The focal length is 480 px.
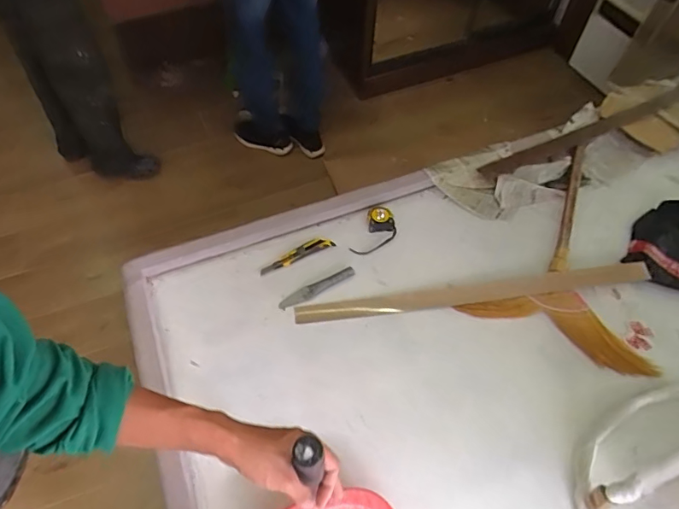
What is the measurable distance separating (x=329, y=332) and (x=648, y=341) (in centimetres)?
73.4

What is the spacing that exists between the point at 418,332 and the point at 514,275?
0.30m

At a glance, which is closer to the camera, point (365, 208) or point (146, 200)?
point (365, 208)

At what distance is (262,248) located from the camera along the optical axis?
1.24m

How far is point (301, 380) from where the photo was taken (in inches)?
41.25

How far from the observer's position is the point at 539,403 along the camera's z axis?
1050 millimetres

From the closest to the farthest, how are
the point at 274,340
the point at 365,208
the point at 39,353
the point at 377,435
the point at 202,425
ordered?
the point at 39,353
the point at 202,425
the point at 377,435
the point at 274,340
the point at 365,208

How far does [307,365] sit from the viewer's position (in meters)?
1.07

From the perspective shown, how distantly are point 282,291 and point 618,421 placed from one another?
76.4 cm

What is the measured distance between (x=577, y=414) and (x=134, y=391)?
92.1 cm

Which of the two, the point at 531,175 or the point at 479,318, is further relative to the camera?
the point at 531,175

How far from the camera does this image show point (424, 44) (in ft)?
8.15

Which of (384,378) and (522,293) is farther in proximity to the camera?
(522,293)

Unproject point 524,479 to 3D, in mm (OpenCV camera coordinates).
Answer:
(350, 428, 946)

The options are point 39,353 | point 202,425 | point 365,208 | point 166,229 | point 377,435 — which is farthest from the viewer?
point 166,229

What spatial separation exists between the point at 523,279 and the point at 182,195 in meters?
1.31

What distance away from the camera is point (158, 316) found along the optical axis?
112.5 cm

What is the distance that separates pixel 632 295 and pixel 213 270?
1027 mm

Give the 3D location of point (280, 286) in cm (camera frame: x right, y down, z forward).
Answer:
(-14.8, 8.0, 119.1)

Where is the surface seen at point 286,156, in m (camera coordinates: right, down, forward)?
(-0.216, -0.394, 1.927)

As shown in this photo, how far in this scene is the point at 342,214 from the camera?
4.277 ft

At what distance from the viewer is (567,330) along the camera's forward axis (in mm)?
1164

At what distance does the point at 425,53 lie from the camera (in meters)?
2.26
